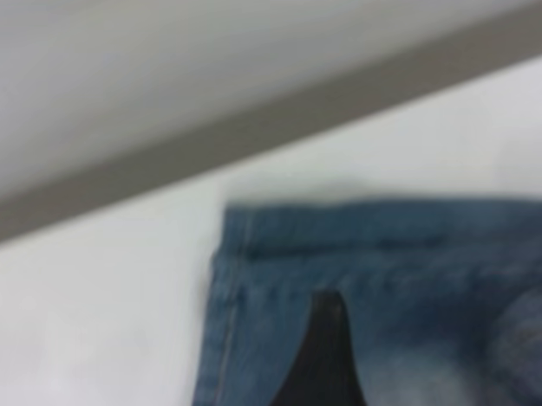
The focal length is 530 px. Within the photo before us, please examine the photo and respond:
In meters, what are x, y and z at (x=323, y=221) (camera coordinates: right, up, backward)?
(0.034, -0.012, -0.339)

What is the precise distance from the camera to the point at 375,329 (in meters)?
0.328

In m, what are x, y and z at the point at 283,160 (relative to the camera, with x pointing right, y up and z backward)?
(0.008, 0.028, -0.346)

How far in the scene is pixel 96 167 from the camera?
1.183ft

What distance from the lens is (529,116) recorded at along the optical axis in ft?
1.119

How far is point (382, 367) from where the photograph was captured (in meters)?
0.326

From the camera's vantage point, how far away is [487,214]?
328 millimetres

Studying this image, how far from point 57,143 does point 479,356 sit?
0.303 m

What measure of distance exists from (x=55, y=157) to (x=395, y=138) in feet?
0.745

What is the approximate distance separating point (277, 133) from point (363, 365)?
158 mm

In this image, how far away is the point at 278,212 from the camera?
1.126 ft

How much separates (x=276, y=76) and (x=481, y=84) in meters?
0.133

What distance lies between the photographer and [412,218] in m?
0.329

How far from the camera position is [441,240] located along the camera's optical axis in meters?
0.329

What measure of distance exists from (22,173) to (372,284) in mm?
243

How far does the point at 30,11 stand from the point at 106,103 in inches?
2.95

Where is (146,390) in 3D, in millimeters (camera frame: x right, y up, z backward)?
(-78, -120, -338)

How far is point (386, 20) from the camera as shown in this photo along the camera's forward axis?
36.1cm
